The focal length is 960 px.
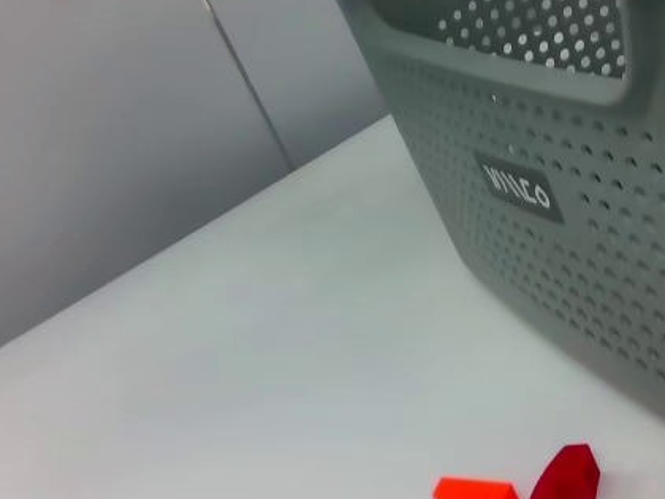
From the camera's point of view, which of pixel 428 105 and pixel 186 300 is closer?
pixel 428 105

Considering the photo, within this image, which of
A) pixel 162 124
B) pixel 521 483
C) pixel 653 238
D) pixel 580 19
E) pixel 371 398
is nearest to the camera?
pixel 653 238

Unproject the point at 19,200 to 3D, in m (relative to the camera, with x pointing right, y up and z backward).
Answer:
(-0.258, 0.040, -0.806)

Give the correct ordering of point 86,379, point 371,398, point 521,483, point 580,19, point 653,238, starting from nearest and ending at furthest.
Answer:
1. point 653,238
2. point 521,483
3. point 371,398
4. point 580,19
5. point 86,379

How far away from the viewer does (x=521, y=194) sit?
361 millimetres

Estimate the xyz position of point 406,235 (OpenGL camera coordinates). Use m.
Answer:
(0.046, 0.009, -0.593)

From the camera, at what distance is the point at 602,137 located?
0.282 m

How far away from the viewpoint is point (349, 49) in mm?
827

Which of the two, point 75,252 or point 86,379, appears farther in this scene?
point 75,252

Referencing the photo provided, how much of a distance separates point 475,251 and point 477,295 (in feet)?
0.142

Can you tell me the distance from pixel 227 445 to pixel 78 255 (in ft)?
1.282

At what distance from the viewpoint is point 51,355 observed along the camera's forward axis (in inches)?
26.73

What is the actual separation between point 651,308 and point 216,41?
0.553m

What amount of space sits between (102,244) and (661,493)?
0.590m

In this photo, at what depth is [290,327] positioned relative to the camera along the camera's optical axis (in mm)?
564

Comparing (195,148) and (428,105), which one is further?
(195,148)

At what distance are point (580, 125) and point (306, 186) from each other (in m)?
0.451

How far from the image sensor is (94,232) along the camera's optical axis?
2.721 ft

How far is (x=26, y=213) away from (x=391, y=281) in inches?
15.29

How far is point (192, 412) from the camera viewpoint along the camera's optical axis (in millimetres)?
533

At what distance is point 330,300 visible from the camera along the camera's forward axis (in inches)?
22.41

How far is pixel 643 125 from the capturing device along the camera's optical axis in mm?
260

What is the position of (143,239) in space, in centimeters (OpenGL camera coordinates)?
(-16.4, 0.8, -84.2)
